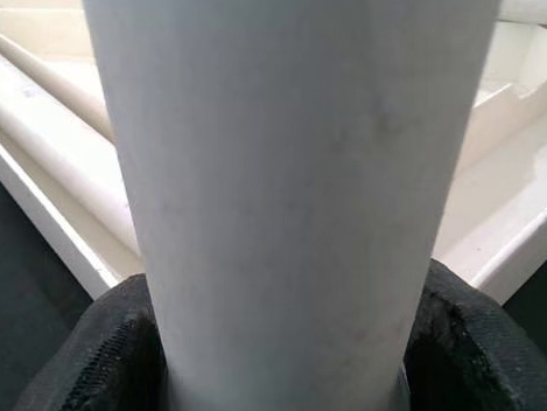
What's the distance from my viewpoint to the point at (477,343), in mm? 62 millimeters.
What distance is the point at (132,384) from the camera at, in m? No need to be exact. 0.06 meters.
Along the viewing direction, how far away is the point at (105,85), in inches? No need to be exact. 2 inches.
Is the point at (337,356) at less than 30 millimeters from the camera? No.
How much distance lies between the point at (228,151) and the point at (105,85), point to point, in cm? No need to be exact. 2 centimeters.
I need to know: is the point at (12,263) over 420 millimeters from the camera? No.
